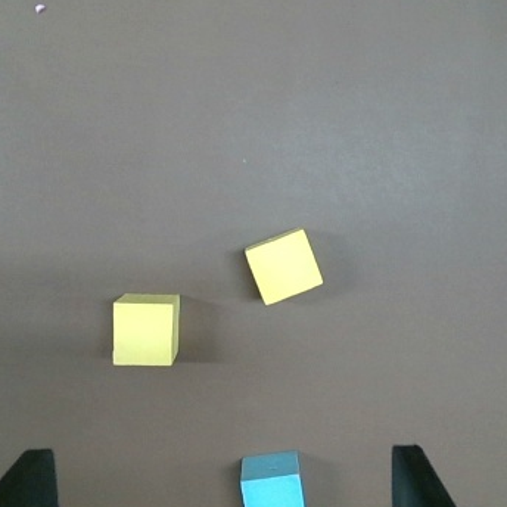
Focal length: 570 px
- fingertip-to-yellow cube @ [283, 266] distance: 40.3 cm
